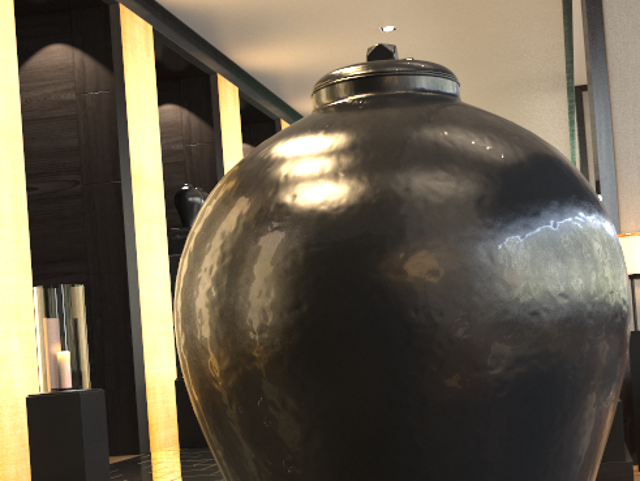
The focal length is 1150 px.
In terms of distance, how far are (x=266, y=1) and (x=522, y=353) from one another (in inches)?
456

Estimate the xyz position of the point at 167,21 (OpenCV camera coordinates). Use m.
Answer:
(-1.57, -2.26, 12.27)

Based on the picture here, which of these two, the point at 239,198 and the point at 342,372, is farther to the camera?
the point at 239,198

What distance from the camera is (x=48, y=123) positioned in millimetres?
10932

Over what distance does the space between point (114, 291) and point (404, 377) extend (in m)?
10.2

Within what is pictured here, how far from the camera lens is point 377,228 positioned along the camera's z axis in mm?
656

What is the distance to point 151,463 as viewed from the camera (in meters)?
9.38

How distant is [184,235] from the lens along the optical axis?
40.7ft

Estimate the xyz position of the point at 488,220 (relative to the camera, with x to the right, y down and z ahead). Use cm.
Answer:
(10, -1, 66)

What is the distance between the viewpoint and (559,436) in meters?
0.68

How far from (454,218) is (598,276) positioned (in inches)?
4.2

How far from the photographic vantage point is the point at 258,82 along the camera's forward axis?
1534 centimetres

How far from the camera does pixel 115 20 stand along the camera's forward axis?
10930mm

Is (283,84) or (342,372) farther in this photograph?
(283,84)

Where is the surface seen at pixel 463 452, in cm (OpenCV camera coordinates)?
(8, 12, 66)

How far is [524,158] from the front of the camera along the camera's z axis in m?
0.70

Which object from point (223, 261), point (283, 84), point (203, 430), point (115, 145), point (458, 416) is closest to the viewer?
point (458, 416)

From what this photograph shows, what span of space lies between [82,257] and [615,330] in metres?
10.3

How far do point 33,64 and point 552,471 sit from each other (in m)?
10.8

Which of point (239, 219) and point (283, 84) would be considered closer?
point (239, 219)

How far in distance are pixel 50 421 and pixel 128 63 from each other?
4.28 metres

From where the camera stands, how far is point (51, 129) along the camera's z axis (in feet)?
35.9

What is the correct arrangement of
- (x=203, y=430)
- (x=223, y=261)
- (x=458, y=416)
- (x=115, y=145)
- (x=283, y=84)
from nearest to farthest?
(x=458, y=416)
(x=223, y=261)
(x=203, y=430)
(x=115, y=145)
(x=283, y=84)
